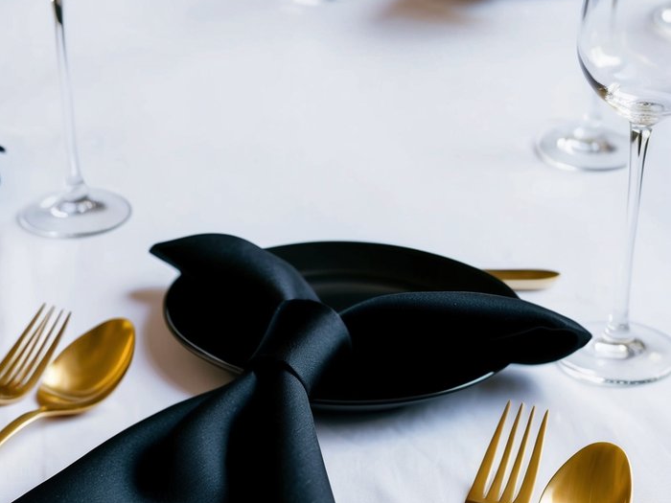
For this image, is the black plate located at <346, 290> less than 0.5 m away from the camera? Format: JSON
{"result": false}
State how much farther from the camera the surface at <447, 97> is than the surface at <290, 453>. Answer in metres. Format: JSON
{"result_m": 0.48}
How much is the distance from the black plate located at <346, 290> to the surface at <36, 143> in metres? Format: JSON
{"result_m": 0.33}
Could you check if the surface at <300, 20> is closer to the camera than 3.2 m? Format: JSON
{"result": true}
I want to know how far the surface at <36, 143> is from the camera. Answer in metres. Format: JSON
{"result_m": 1.21}
